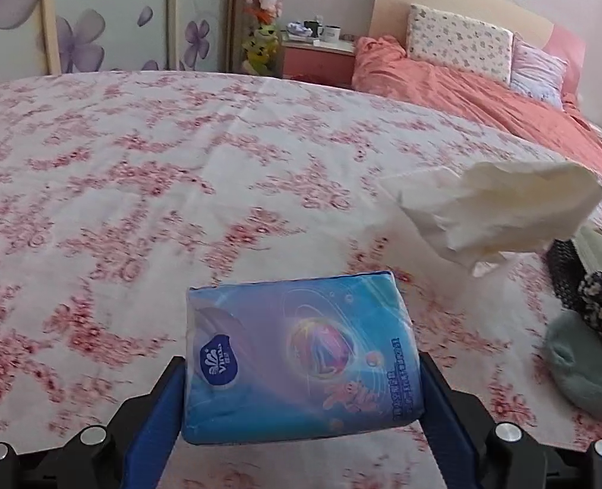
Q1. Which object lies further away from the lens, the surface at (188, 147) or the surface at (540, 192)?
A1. surface at (188, 147)

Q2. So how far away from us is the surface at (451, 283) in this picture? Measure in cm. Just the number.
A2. 20.7

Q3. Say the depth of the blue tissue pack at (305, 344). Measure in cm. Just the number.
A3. 10.7

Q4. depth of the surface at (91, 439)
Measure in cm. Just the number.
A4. 6.4

